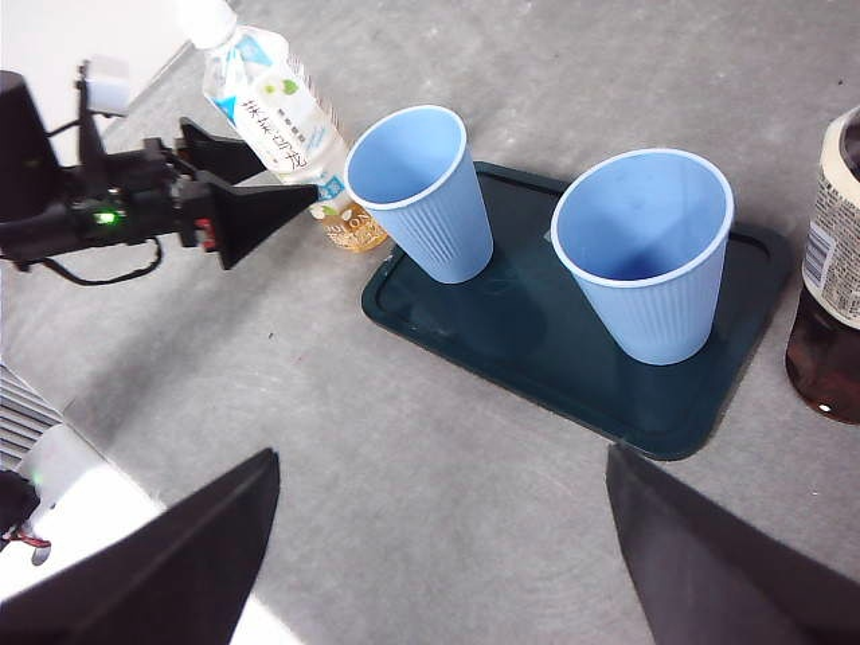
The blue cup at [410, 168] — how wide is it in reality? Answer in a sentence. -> A gripper closing on the blue cup at [410, 168] needs an opening of about 7.3 cm.
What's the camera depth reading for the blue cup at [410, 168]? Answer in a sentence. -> The depth of the blue cup at [410, 168] is 42.2 cm.
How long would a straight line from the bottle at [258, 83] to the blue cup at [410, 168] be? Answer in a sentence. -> The bottle at [258, 83] and the blue cup at [410, 168] sit about 11.0 cm from each other.
